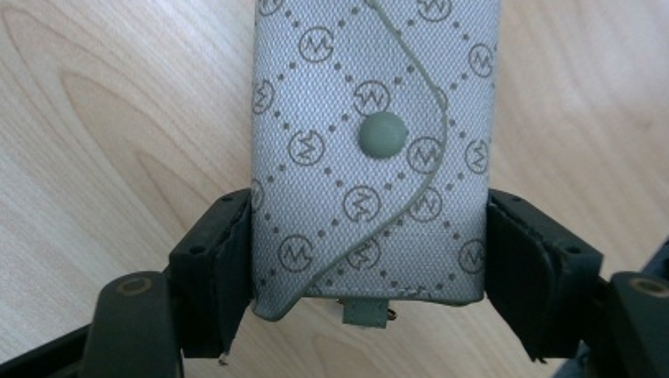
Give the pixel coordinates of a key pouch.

<375, 148>

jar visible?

No.

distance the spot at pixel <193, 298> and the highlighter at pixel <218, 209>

This image doesn't seem to have a highlighter in it.

